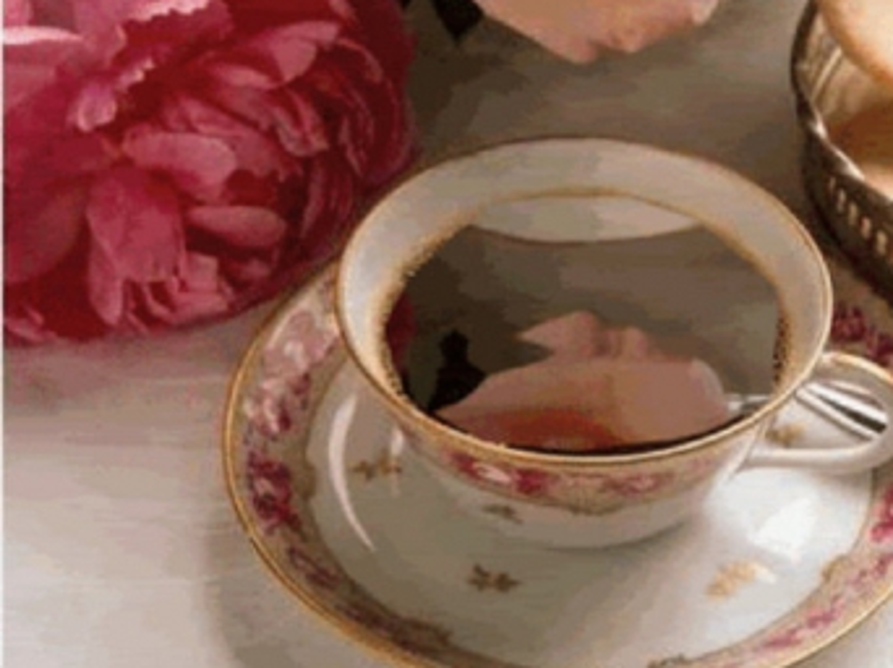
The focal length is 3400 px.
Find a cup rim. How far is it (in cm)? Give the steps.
Position in the image: (583, 460)
Edges: (343, 335), (829, 293)
Span in pixels = √((829 - 343)² + (335 - 293)²) = 488 px
Actual span ≈ 9.2 cm
Distance from the camera = focal length · actual span / span in pixels = 3400 · 9.2 / 488 = 64.1 cm
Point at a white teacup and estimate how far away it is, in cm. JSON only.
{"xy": [588, 207], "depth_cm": 70.2}
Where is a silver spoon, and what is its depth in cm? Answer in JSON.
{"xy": [873, 421], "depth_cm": 68.3}
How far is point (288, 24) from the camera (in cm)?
70.5
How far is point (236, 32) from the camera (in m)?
0.702
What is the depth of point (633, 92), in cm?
77.7
